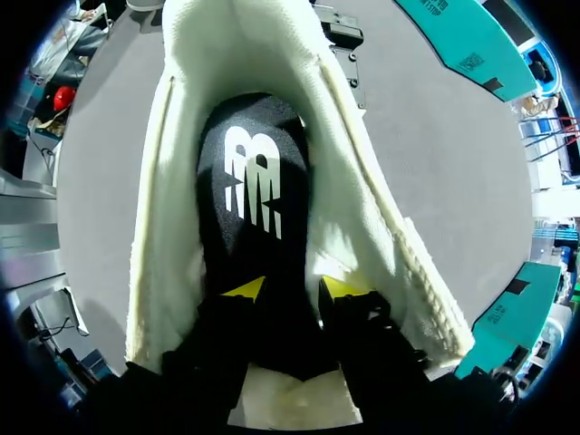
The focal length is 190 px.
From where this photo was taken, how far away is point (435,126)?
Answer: 15 cm
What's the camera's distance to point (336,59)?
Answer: 9 cm
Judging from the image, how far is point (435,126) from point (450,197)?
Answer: 8 cm
